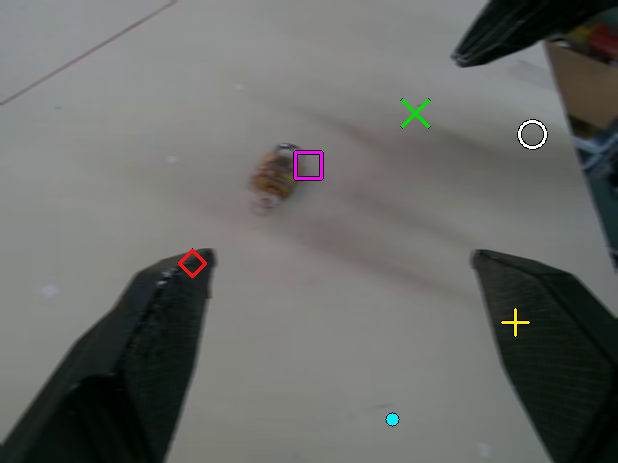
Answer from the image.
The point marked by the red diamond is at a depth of 8.5cm.
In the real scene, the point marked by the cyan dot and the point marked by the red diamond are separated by 9.9cm, point to point.
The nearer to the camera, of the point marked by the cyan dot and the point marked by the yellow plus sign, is the point marked by the yellow plus sign.
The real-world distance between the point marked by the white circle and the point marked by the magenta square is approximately 20.8cm.
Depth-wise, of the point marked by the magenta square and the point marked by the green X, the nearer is the point marked by the magenta square.
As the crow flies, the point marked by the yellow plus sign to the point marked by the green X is 23.7cm.
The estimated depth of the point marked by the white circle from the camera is 31.1cm.
